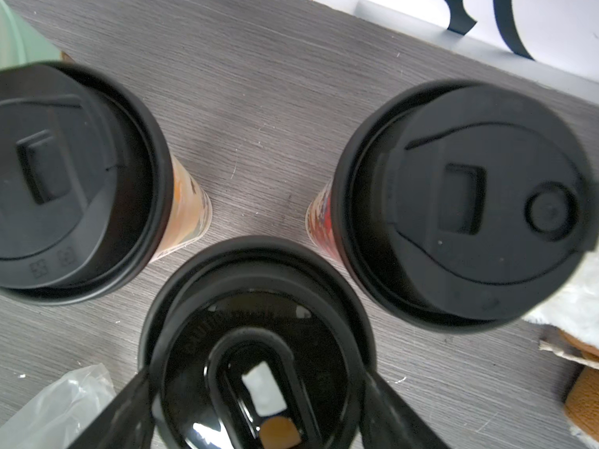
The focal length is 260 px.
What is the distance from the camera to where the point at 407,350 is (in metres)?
0.285

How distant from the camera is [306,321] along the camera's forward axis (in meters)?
0.084

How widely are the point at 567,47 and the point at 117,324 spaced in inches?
20.34

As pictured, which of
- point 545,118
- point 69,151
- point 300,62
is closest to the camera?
point 69,151

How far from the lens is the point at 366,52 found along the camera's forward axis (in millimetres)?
294

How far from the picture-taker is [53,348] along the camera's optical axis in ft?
0.768

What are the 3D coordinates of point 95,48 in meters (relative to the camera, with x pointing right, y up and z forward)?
(-0.216, 0.174, 0.252)

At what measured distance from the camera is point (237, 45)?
276 millimetres

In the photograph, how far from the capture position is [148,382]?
0.255ft

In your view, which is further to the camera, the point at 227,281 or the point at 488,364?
the point at 488,364

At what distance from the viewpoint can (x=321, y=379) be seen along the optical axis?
86 mm

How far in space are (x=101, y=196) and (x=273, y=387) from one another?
79 millimetres

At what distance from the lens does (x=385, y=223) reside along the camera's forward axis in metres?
0.092

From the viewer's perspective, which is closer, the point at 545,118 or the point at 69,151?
the point at 69,151

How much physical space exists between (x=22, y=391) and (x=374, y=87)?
1.536 feet

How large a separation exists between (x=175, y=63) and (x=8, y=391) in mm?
363

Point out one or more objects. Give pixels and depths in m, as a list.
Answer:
- cream cup [39,189]: 0.075 m

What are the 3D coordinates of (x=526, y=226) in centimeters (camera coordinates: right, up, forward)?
(7.2, -0.1, 9.7)
